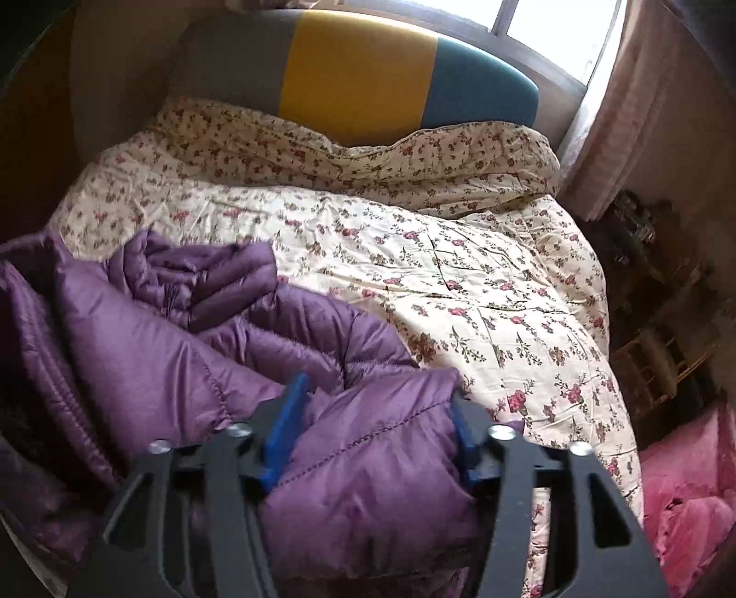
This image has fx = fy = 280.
Depth estimate for the headboard seen at (359, 69), please.
I'd estimate 20.5 in.
What distance is there between the headboard seen at (359, 69) and point (157, 216)?
22.8 in
Has point (588, 440) got more than 4 in of space between it and the camera? (Y/N)
Y
Quick one: depth of point (255, 235)?
Estimated at 14.1 in.
Point (258, 110) is it farther from camera than point (295, 393)? (Y/N)
Y
